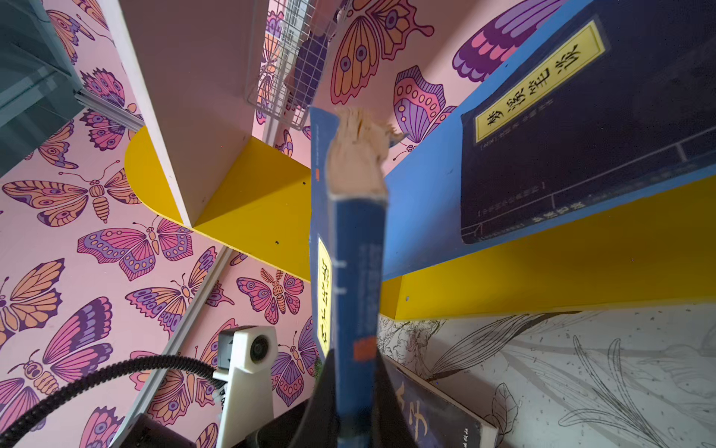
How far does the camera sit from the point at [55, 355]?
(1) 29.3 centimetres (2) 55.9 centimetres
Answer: (2) 55.9 centimetres
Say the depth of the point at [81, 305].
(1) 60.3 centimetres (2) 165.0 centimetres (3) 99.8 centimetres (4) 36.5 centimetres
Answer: (1) 60.3 centimetres
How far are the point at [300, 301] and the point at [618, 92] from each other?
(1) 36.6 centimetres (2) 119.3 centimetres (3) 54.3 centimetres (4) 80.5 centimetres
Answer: (4) 80.5 centimetres
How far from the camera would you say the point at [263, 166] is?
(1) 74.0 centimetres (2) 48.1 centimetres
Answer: (2) 48.1 centimetres
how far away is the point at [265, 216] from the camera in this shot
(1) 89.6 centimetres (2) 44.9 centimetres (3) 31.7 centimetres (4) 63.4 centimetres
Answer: (2) 44.9 centimetres
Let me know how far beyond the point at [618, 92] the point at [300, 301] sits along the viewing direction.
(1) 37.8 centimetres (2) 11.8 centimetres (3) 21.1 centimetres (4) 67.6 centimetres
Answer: (4) 67.6 centimetres
